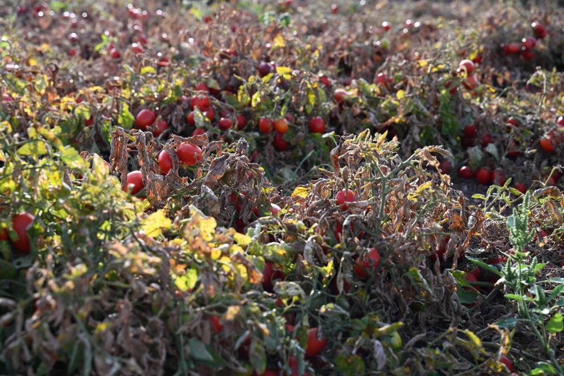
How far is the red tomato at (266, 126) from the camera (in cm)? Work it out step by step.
Endpoints: (265, 117), (265, 133)
True size: about 8.6 cm
Size in the image = 133 - 117 = 16 px
Focal length: about 610 px
Depth = focal length * true size / size in the image = 610 * 8.6 / 16 = 327.9 cm
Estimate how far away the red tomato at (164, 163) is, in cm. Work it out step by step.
Endpoints: (162, 150), (167, 174)
True size: about 9.3 cm
Size in the image = sqrt((167 - 162)^2 + (174 - 150)^2) = 25 px
Depth = focal length * true size / size in the image = 610 * 9.3 / 25 = 226.9 cm
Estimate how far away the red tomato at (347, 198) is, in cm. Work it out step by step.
Endpoints: (337, 204), (352, 191)
True size: about 6.7 cm
Size in the image = sqrt((352 - 337)^2 + (204 - 191)^2) = 20 px
Depth = focal length * true size / size in the image = 610 * 6.7 / 20 = 204.3 cm
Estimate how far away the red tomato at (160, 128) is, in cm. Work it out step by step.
Endpoints: (159, 120), (159, 135)
True size: about 7.8 cm
Size in the image = 135 - 120 = 15 px
Depth = focal length * true size / size in the image = 610 * 7.8 / 15 = 317.2 cm
